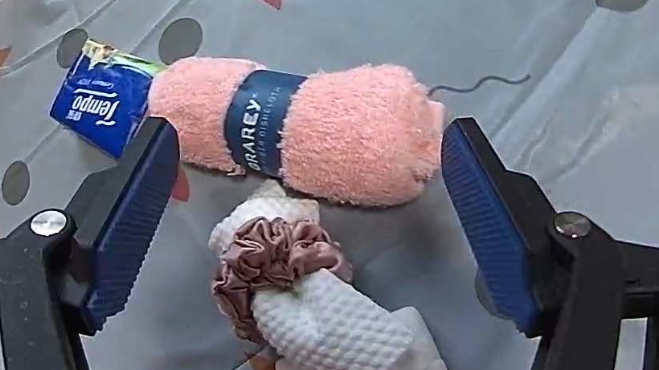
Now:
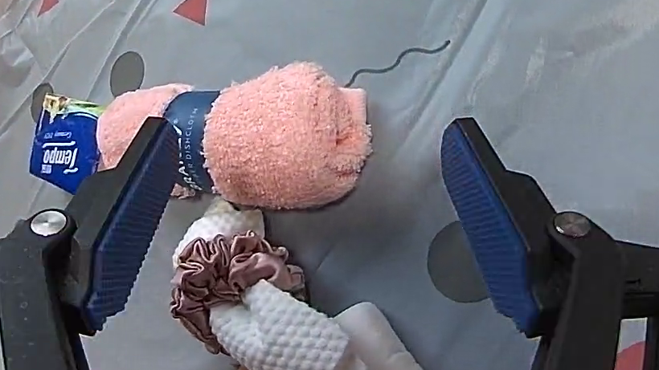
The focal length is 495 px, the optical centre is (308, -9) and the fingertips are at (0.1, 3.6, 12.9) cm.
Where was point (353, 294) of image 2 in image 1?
[399, 297]
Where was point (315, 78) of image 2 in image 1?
[410, 82]
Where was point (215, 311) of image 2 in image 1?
[262, 294]
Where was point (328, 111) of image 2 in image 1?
[418, 115]
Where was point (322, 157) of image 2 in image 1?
[407, 158]
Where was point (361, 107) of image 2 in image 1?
[440, 120]
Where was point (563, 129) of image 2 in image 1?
[620, 171]
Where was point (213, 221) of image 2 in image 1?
[268, 203]
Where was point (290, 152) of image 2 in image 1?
[380, 146]
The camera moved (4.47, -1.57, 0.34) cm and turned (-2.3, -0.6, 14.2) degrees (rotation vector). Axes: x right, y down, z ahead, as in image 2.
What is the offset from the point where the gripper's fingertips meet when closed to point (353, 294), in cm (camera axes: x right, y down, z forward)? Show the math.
Same point in image 1: (399, 297)
Lens distortion: too large to triangulate
Depth ≈ 16.1 cm
Right of the camera ≈ 1.7 cm
Down from the camera ≈ 11.5 cm
From the fingertips = (right, down, depth) − fingertips = (1.7, 11.5, 16.1) − (0.1, 3.6, 12.9) = (1.6, 7.9, 3.2) cm
Is that point where the fingertips would close? no
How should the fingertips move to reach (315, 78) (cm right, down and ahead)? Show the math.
Same point in image 1: (410, 82)
Lens distortion: small
Without the rotation = (410, 82) rotated by (2.3, 0.6, -14.2) degrees = (432, 34)
Parallax in x = 432 − 315 = 117 px
Pixels from centre = 432 − 308 = 124 px
Depth = (focal length × move right − pixels from centre × move ahead) ÷ parallax = (495 × 4.47 − 124 × 0.34) ÷ 117 = (2212.65 − 42.16) ÷ 117 = 2170.49 ÷ 117 = 18.6 cm
Right of the camera = (x − centre x) × depth ÷ focal length = (315 − 308) × 18.6 ÷ 495 = 0.3 cm
Down from the camera = (y − centre y) × depth ÷ focal length = (78 − (-9)) × 18.6 ÷ 495 = 3.3 cm
From the fingertips = (right, down, depth) − fingertips = (0.3, 3.3, 18.6) − (0.1, 3.6, 12.9) = (0.2, -0.3, 5.7) cm
Is that point where the fingertips would close? no
